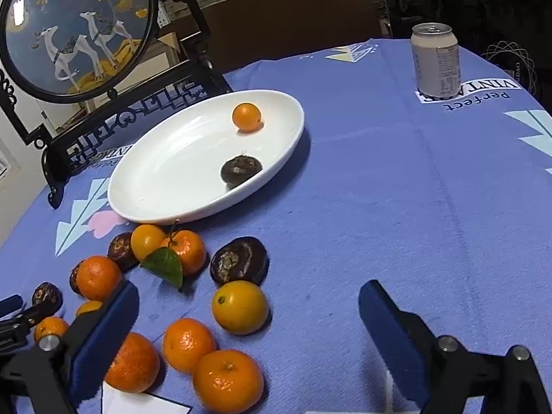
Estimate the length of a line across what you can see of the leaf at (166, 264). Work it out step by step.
Actual span ≈ 2.9 cm
Edges: (149, 253), (182, 274)
Apparent span = √((182 - 149)² + (274 - 253)²) = 39 px
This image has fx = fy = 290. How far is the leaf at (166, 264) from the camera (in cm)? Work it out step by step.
Distance from the camera = focal length × actual span / apparent span = 290 × 2.9 / 39 = 21.6 cm
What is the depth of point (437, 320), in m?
0.142
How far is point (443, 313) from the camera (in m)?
0.143
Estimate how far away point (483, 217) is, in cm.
17.4
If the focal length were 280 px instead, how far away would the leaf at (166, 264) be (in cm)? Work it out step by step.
Distance from the camera = focal length × actual span / apparent span = 280 × 2.9 / 39 = 20.8 cm
